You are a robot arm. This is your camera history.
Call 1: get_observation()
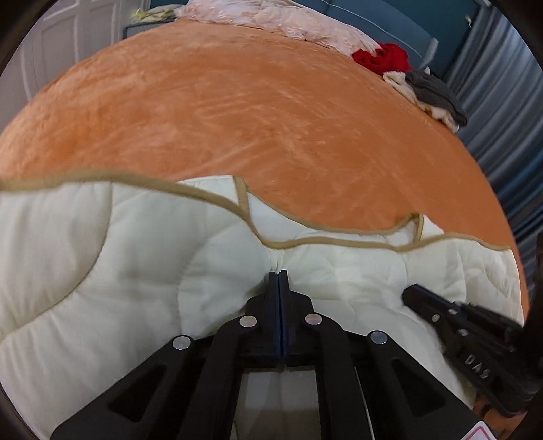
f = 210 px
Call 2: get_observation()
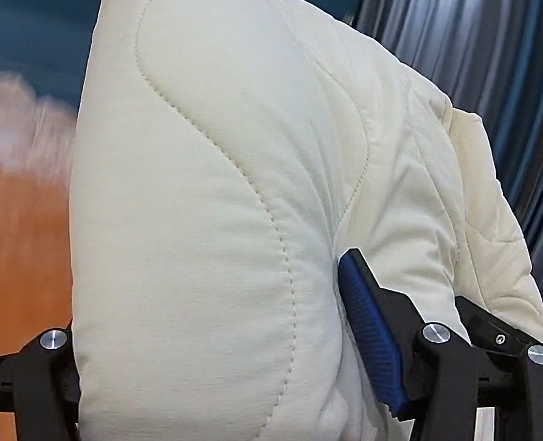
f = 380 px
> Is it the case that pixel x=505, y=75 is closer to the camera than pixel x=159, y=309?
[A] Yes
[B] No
[B]
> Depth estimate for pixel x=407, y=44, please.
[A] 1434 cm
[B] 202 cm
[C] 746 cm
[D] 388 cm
[B]
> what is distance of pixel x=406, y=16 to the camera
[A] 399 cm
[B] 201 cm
[B]
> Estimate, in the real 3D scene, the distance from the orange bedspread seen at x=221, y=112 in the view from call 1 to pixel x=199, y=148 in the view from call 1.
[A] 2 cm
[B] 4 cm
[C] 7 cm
[C]
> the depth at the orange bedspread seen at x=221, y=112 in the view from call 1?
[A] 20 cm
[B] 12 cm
[A]
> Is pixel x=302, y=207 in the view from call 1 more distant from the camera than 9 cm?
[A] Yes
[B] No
[A]
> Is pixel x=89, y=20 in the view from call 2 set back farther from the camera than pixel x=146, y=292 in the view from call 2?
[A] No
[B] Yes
[B]
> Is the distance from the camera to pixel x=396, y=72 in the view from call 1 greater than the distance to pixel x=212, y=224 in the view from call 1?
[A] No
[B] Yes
[B]
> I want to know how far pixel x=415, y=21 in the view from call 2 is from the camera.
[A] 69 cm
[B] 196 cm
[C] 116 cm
[B]
